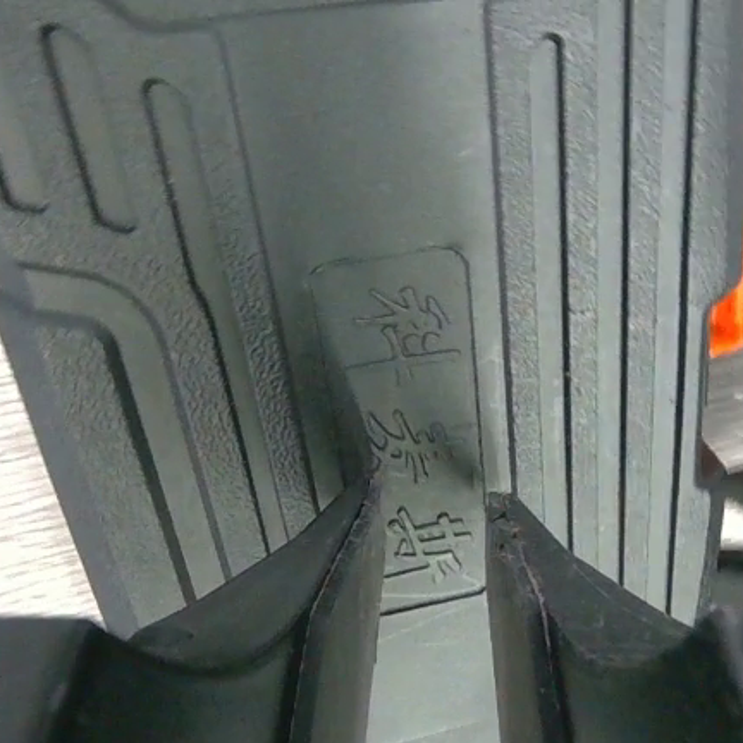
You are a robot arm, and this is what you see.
- Would a gripper entering from the left border of the photo reach the orange latch sooner than one entering from the right border?
= no
- If the gripper moved a little to the left in this view, would it get closer to the orange latch?
= no
